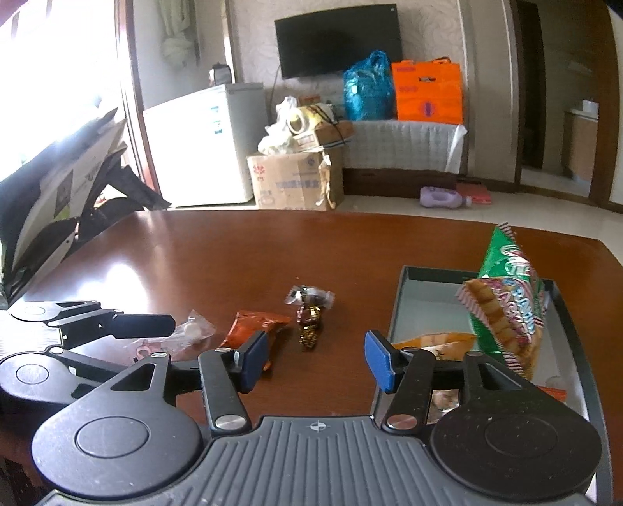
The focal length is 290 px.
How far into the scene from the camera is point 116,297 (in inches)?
14.35

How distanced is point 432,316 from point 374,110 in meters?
1.738

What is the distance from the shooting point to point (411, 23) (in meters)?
1.471

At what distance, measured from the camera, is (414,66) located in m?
1.328

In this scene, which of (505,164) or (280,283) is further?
(505,164)

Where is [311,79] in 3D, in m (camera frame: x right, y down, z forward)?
(-0.053, -1.466, 1.956)

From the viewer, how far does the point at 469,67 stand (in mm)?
1496

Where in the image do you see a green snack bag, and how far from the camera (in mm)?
[510, 296], 161 mm

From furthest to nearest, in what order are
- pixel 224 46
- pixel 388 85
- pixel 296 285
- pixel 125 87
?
1. pixel 224 46
2. pixel 125 87
3. pixel 388 85
4. pixel 296 285

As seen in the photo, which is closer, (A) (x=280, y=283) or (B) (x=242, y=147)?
(A) (x=280, y=283)

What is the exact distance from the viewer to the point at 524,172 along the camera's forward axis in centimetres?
232.5

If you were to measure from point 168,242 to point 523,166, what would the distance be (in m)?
3.440

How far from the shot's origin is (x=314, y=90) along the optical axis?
200.5 cm

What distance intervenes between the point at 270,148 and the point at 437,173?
3.406 ft

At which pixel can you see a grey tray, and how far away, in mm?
[428, 296], 281 mm

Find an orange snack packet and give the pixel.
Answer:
(253,329)

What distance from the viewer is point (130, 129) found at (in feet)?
6.338

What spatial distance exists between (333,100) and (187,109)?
1.106 m

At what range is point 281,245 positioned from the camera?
43.8 centimetres

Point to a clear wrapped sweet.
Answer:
[187,333]

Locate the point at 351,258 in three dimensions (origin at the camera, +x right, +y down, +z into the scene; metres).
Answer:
(0.044, -0.009, 0.383)
